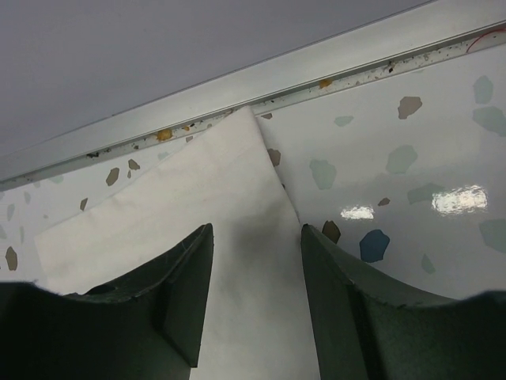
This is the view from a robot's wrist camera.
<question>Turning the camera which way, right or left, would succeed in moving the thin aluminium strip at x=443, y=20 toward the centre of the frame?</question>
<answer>right</answer>
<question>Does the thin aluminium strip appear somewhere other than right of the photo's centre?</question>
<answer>no</answer>
